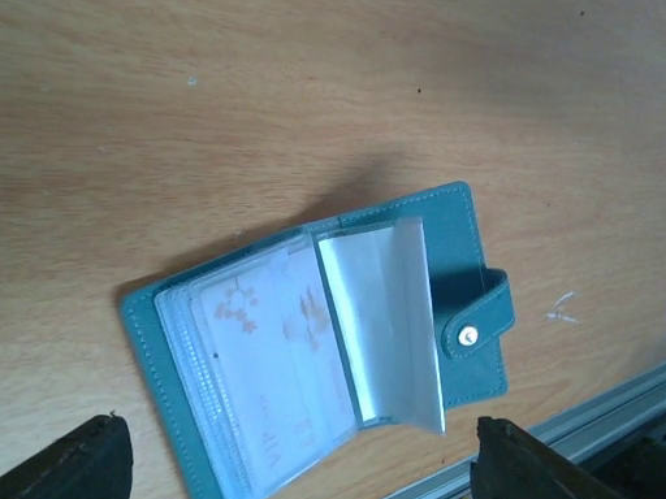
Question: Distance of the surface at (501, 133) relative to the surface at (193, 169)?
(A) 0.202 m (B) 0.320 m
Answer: A

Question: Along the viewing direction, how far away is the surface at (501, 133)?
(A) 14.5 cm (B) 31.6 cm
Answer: B

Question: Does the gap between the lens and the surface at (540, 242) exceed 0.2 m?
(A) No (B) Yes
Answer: B

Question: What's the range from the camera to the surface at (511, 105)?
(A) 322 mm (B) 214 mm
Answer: A

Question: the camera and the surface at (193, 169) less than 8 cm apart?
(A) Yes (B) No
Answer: B

